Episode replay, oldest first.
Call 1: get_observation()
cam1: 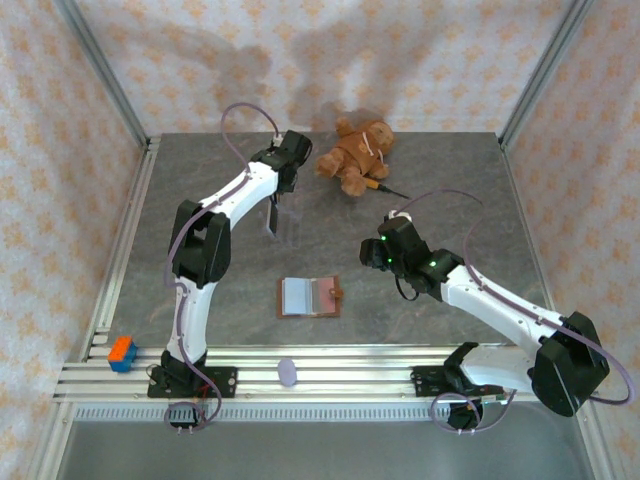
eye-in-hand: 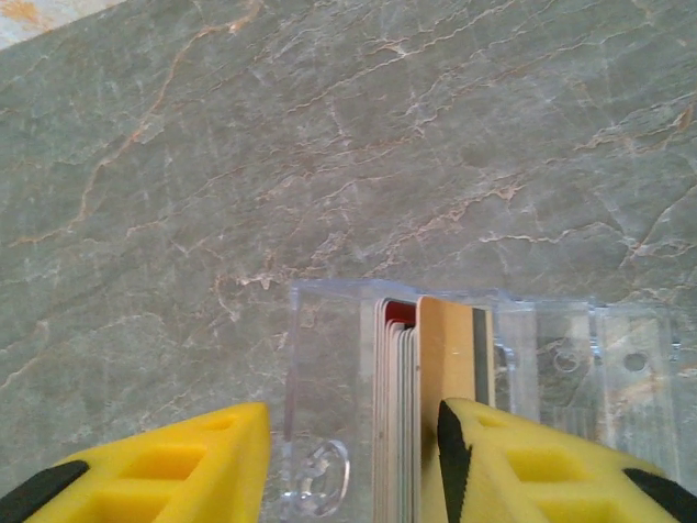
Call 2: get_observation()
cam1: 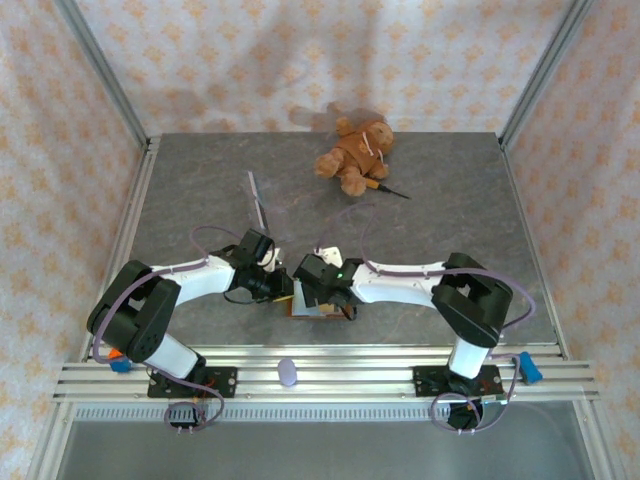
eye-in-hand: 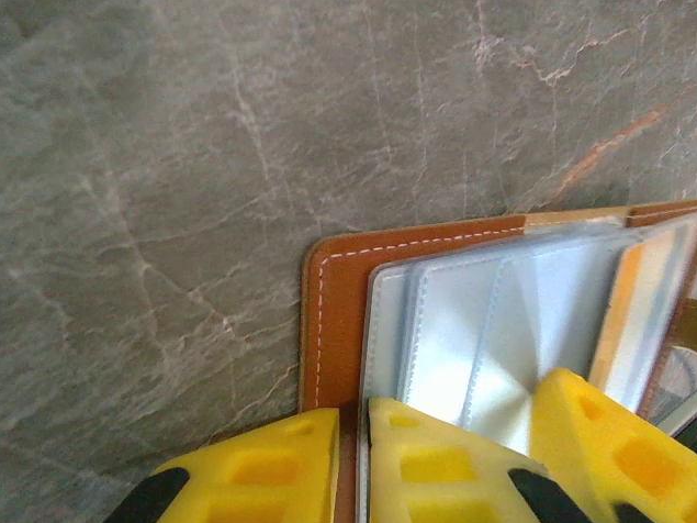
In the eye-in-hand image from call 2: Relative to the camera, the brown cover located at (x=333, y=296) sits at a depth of 8.0cm.
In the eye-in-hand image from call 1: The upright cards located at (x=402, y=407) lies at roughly 9.8cm from the camera.
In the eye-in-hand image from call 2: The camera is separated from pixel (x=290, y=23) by 6.2cm.
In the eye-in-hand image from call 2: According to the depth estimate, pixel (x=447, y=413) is 10.5cm from the camera.
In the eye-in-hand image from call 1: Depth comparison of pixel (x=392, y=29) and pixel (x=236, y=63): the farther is pixel (x=236, y=63).
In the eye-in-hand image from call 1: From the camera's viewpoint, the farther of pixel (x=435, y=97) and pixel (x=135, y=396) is pixel (x=135, y=396).
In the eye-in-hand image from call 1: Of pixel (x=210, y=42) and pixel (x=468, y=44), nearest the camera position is pixel (x=468, y=44).
